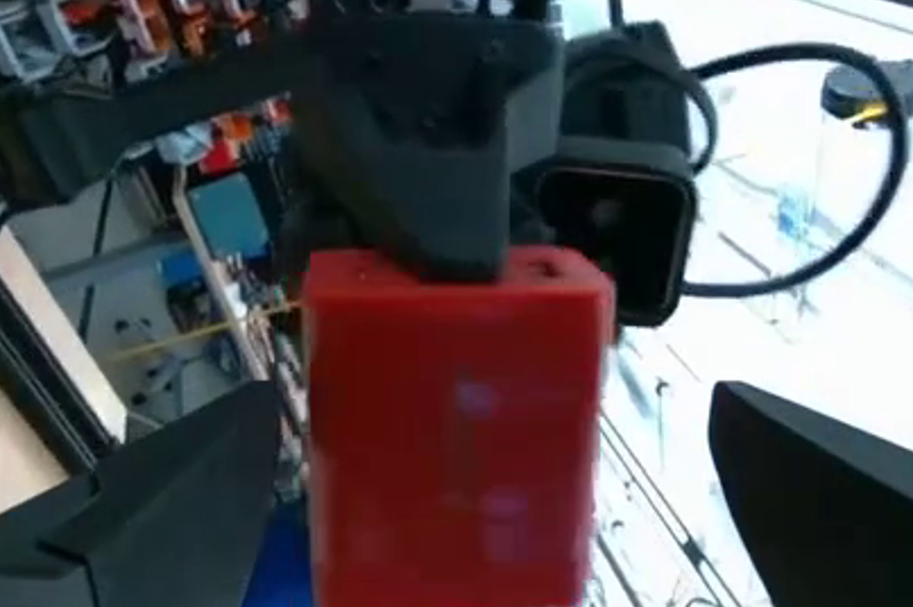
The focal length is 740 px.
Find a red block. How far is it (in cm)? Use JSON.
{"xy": [454, 429], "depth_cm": 11.7}
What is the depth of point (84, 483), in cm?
7.3
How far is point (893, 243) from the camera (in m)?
3.41
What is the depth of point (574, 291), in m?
0.11
